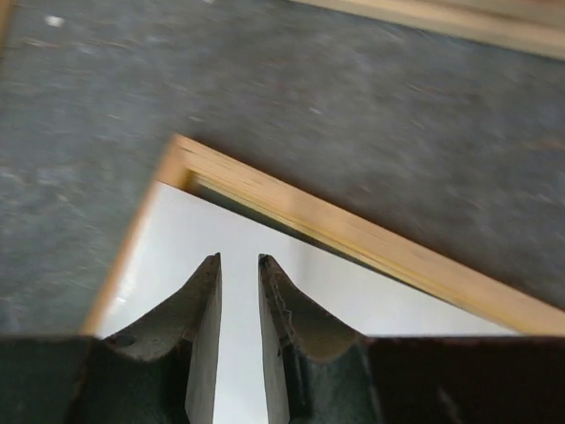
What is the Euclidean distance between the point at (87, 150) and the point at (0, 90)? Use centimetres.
about 7.2 cm
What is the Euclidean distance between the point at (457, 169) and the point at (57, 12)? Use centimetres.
about 25.9 cm
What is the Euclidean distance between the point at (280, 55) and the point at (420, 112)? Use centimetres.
about 8.6 cm
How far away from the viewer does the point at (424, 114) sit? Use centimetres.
about 23.9 cm
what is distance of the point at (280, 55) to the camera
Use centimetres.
about 24.2 cm
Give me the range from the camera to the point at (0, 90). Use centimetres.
about 24.5 cm
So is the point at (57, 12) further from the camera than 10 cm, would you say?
yes
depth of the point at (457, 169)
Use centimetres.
about 23.7 cm
